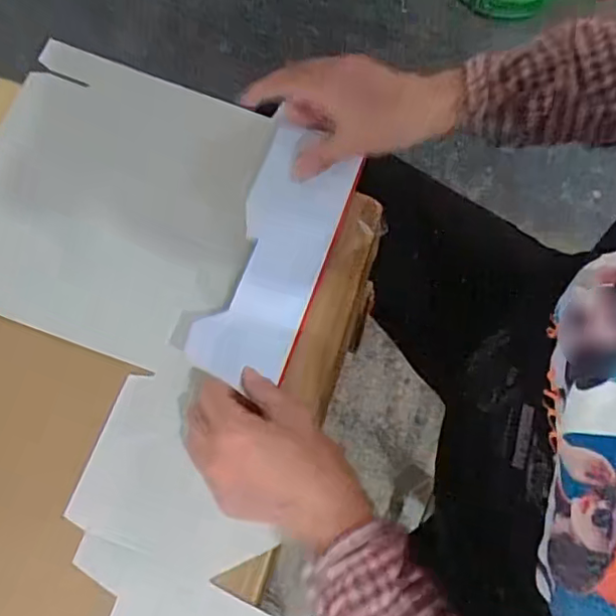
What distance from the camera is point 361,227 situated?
1.559ft

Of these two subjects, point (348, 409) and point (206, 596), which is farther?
point (348, 409)

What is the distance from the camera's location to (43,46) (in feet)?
1.646

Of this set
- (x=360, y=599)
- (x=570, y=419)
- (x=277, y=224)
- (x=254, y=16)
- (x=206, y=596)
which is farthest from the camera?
(x=254, y=16)

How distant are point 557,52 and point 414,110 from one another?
0.324 ft

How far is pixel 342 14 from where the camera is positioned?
4.974 feet

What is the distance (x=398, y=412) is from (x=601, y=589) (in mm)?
963

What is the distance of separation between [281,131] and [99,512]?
1.027 feet

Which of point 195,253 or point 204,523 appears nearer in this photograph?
point 204,523

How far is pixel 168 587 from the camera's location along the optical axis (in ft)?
1.310

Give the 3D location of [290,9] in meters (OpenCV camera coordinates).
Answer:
(-0.045, -0.757, 1.521)

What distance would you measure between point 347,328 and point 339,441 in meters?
0.674

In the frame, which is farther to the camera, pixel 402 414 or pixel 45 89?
pixel 402 414

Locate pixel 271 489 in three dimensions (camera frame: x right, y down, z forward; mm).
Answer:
(-22, 107, 355)

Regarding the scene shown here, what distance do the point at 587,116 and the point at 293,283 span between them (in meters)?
0.233

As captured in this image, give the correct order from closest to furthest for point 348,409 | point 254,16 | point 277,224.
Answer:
point 277,224 < point 348,409 < point 254,16

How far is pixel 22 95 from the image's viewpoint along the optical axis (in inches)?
19.48

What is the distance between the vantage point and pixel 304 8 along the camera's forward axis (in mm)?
1492

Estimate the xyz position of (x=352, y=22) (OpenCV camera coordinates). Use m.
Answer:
(0.113, -0.718, 1.509)

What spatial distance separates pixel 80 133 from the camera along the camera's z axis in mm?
507

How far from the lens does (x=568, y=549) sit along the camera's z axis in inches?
8.38

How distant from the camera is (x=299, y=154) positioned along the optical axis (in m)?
0.471

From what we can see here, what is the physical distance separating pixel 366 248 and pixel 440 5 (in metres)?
1.216
